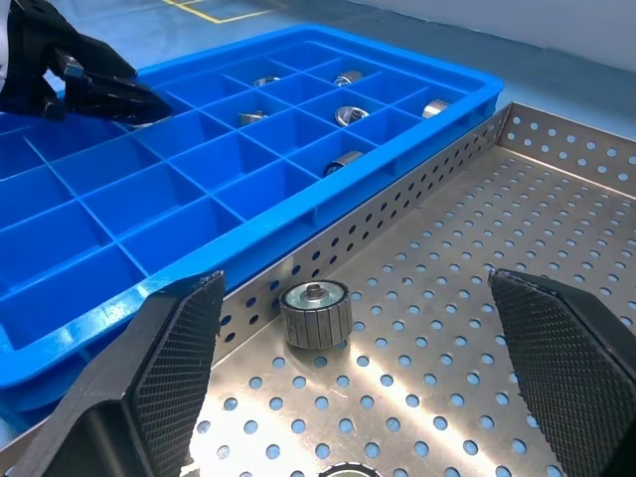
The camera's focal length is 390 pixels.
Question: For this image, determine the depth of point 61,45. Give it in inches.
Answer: roughly 10.0 in

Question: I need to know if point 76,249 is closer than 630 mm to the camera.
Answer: yep

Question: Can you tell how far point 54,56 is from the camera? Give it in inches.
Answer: roughly 9.9 in

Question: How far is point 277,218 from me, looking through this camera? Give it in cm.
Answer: roughly 22.8 cm

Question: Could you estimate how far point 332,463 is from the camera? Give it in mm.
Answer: roughly 173 mm

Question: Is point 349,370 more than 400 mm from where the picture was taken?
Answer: nope

